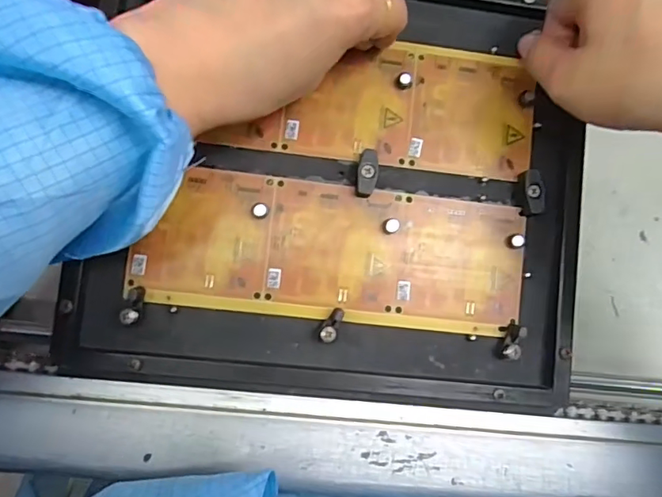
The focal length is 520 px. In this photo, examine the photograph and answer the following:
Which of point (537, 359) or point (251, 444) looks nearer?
point (251, 444)

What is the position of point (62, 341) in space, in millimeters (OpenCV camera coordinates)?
(-134, 46, 259)

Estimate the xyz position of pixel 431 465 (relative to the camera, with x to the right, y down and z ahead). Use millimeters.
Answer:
(53, 114, 272)

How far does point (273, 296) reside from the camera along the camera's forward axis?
0.915 ft

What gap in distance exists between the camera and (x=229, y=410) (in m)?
0.269

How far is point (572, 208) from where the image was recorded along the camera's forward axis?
292 millimetres

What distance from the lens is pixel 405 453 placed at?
271 mm

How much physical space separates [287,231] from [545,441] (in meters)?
0.180

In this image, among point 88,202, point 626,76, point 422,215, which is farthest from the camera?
point 422,215

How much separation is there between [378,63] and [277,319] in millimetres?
153

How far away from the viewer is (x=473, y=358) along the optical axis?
11.33 inches

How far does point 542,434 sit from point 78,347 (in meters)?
0.250

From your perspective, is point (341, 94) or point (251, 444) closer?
point (251, 444)

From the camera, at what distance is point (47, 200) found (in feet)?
0.593

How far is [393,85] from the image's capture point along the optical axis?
0.293 metres

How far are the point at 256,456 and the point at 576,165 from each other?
0.770 feet

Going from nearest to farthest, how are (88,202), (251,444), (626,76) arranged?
(88,202) → (626,76) → (251,444)

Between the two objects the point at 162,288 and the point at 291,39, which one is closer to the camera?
the point at 291,39

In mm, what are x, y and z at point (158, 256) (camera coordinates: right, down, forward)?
(-91, 4, 274)

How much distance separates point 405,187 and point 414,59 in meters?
0.073

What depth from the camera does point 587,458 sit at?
283 millimetres

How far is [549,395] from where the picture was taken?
28.1 centimetres
